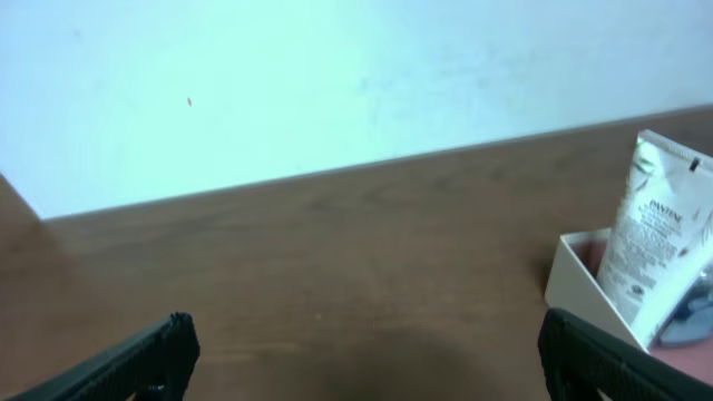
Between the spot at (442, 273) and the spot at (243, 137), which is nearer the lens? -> spot at (442, 273)
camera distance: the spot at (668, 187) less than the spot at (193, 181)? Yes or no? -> yes
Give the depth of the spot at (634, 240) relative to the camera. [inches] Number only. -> 9.8
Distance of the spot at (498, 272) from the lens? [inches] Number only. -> 16.7
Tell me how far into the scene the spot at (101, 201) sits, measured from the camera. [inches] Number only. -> 25.5
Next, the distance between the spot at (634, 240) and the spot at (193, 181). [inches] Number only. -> 24.8
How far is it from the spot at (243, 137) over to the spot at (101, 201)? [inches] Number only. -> 11.6
